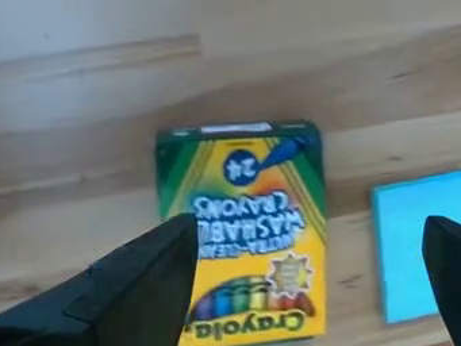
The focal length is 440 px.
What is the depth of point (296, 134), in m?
0.192
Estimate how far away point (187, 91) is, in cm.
21.1
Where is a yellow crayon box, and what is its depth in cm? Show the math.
Pixel: (241, 231)
Edges: (236, 125), (252, 343)
Size in the image = sqrt((252 - 236)**2 + (343 - 125)**2) = 219 px
True size ~ 10.3 cm
Depth = focal length * true size / size in the image = 440 * 10.3 / 219 = 20.7 cm
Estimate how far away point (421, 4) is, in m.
0.220
